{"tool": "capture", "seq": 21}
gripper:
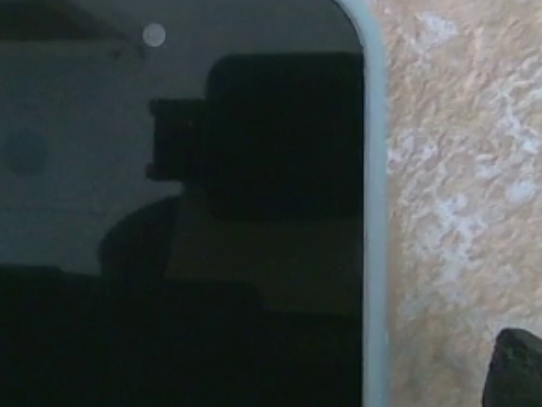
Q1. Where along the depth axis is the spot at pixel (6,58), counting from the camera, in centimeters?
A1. 9.8

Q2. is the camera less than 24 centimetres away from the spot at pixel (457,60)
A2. Yep

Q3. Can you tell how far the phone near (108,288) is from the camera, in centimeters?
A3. 10.2

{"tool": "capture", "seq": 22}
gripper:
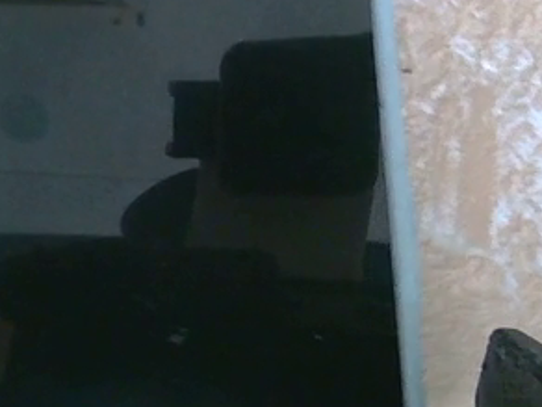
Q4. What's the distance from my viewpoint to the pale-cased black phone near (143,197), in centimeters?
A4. 10.8

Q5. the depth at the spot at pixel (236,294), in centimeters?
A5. 10.9

